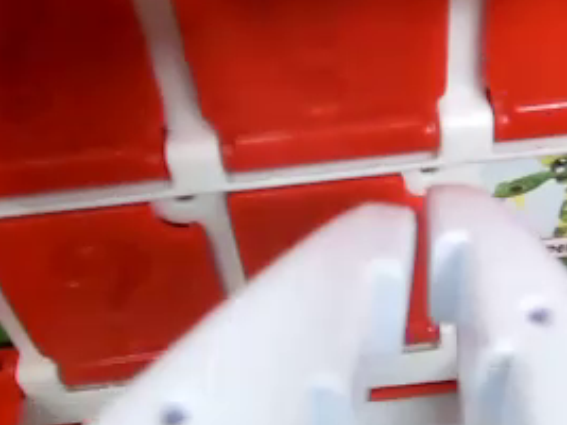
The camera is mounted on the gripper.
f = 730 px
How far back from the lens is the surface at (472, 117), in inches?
3.2
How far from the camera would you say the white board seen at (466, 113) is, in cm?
8.2
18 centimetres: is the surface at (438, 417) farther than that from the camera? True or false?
false
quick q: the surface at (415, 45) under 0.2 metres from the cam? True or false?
true
